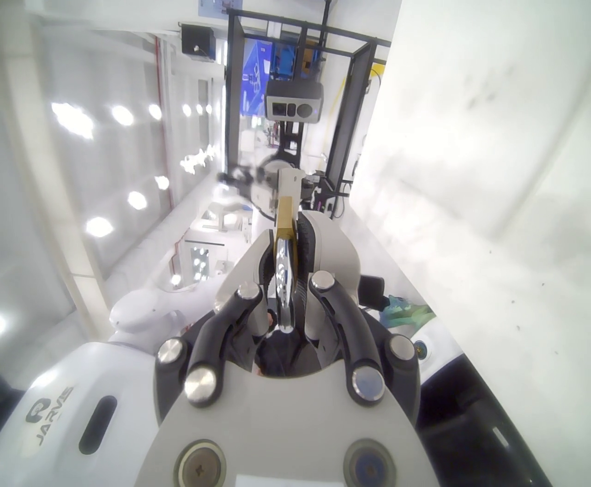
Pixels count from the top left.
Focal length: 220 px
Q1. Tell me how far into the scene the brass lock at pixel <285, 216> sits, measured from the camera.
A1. approx. 11.5cm

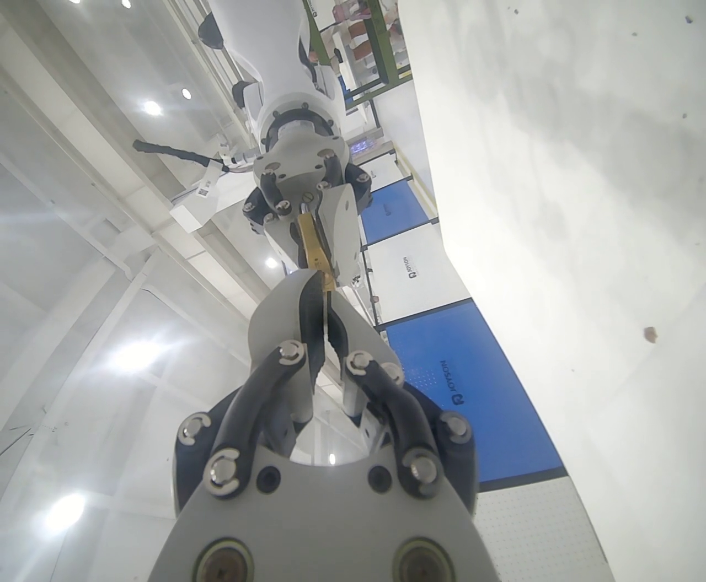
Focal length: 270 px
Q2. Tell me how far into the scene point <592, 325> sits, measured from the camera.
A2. approx. 23.1cm

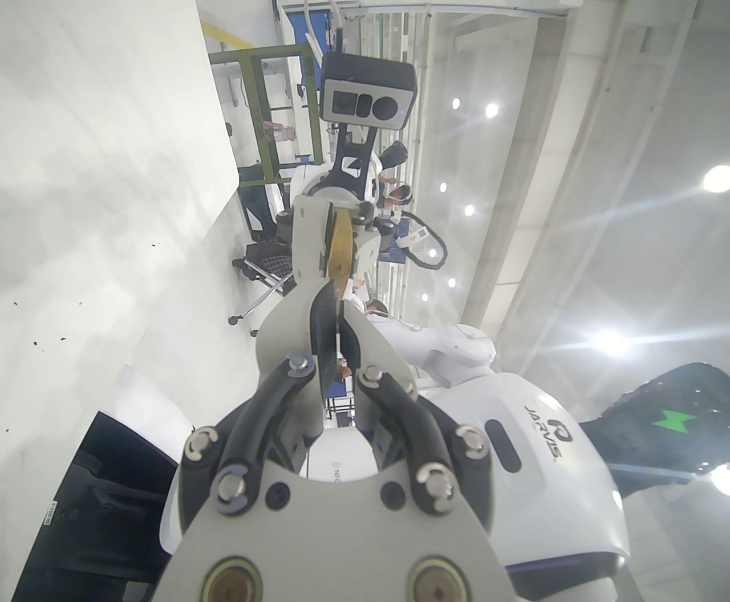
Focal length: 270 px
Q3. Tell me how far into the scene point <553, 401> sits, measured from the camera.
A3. approx. 39.9cm

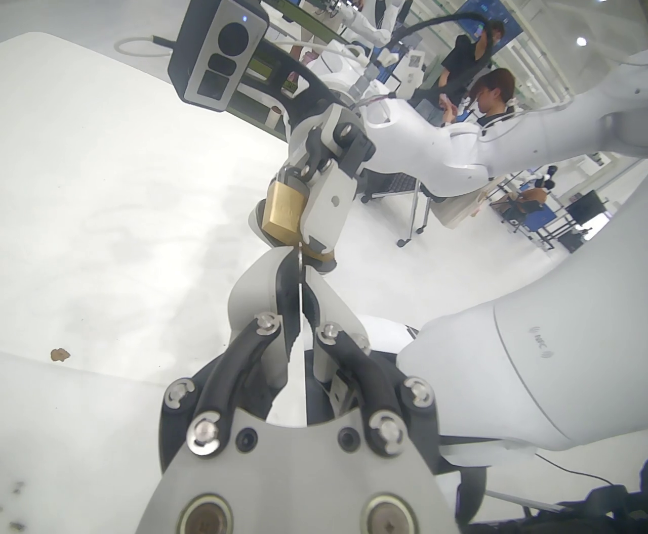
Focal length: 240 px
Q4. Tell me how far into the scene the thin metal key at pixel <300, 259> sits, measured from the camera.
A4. approx. 12.7cm

